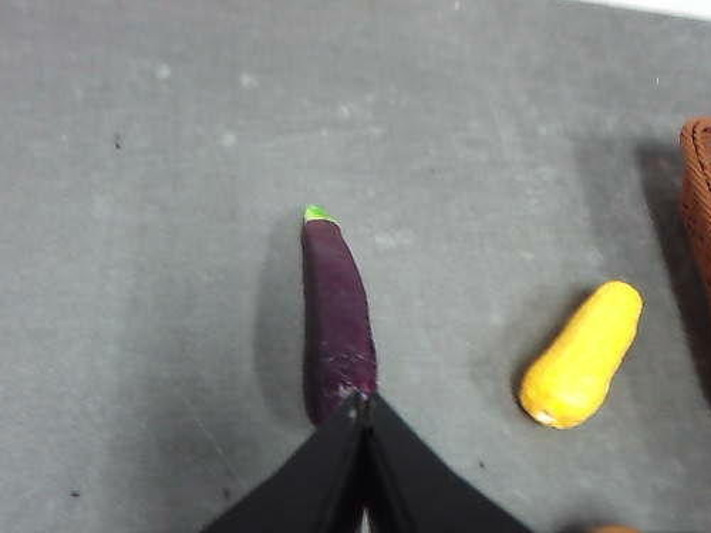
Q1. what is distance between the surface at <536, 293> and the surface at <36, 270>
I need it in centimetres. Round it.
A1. 33

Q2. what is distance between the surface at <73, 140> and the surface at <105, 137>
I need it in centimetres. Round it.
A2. 2

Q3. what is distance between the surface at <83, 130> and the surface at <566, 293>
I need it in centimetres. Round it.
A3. 37

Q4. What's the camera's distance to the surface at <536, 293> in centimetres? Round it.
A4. 47

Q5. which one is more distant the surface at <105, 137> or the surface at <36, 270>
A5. surface at <105, 137>

